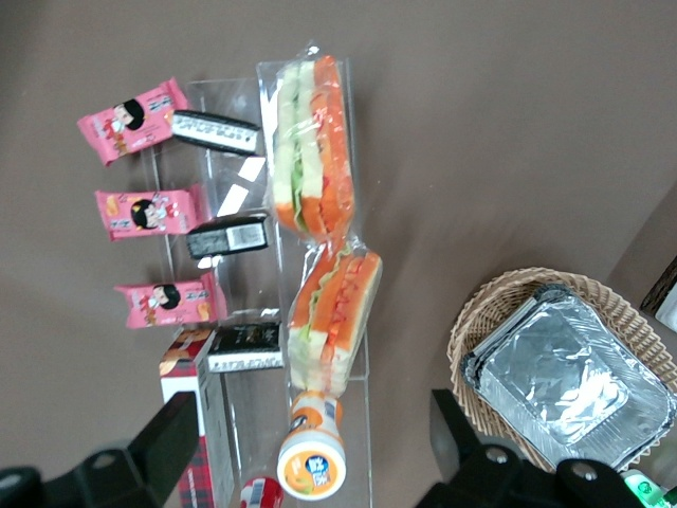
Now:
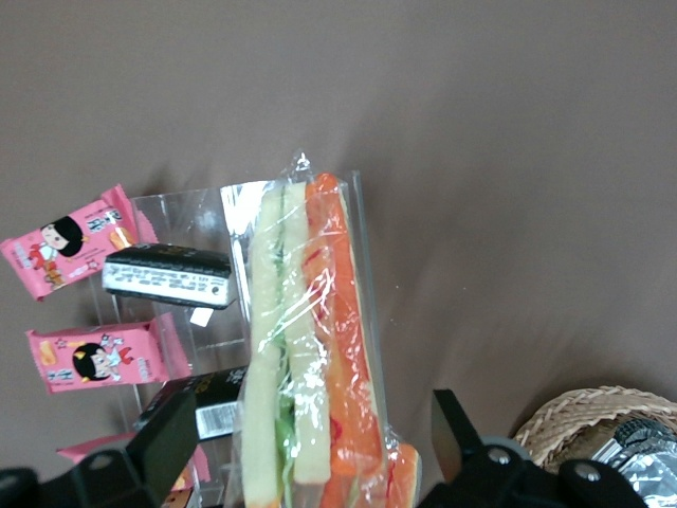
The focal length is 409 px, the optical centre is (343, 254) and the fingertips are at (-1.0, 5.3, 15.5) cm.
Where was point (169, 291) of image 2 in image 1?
[216, 138]
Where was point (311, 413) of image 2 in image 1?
[312, 169]
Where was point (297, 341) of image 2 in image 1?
[305, 139]
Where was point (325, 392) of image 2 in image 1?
[320, 162]
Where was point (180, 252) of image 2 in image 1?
[223, 115]
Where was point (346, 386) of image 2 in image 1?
[333, 160]
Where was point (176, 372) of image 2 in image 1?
[207, 220]
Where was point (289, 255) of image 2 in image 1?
[302, 96]
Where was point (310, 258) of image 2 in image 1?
[315, 98]
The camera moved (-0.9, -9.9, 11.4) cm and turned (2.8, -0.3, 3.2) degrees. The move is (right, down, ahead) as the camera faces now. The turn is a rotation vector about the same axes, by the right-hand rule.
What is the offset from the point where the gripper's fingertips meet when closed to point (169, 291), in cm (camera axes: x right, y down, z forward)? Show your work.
Match in image 1: (216, 138)
Lens distortion: small
Without the rotation = (216, 138) rotated by (-2.8, 0.3, -3.2) degrees = (214, 167)
Shift in y = 167 - 291 = -124 px
Pixels from centre = 167 - 254 = -87 px
Depth = (focal length * move down - pixels from centre * move ahead) / shift = (409 * (-9.9) - (-87) * 11.4) / (-124) = (-4049.1 - (-991.8)) / (-124) = -3057.3 / (-124) = 24.7 cm
Right of the camera = (x - centre x) * depth / focal length = (169 - 343) * 24.7 / 409 = -10.5 cm
Down from the camera = (y - centre y) * depth / focal length = (291 - 254) * 24.7 / 409 = 2.2 cm
From the fingertips = (right, down, depth) - fingertips = (-10.5, 2.2, 24.7) - (-1.0, 5.3, 15.5) = (-9.5, -3.1, 9.2) cm
Would closing now pinch that exact spot? no
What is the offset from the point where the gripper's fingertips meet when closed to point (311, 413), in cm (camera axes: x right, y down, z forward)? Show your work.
Match in image 1: (312, 169)
Lens distortion: small
Without the rotation = (312, 169) rotated by (-2.8, 0.3, -3.2) degrees = (310, 191)
Shift in y = 191 - 413 = -222 px
Pixels from centre = 191 - 254 = -63 px
Depth = (focal length * move down - pixels from centre * move ahead) / shift = (409 * (-9.9) - (-63) * 11.4) / (-222) = (-4049.1 - (-718.2)) / (-222) = -3330.9 / (-222) = 15.0 cm
Right of the camera = (x - centre x) * depth / focal length = (311 - 343) * 15.0 / 409 = -1.2 cm
Down from the camera = (y - centre y) * depth / focal length = (413 - 254) * 15.0 / 409 = 5.8 cm
From the fingertips = (right, down, depth) - fingertips = (-1.2, 5.8, 15.0) - (-1.0, 5.3, 15.5) = (-0.2, 0.5, -0.5) cm
Would closing now pinch that exact spot? yes
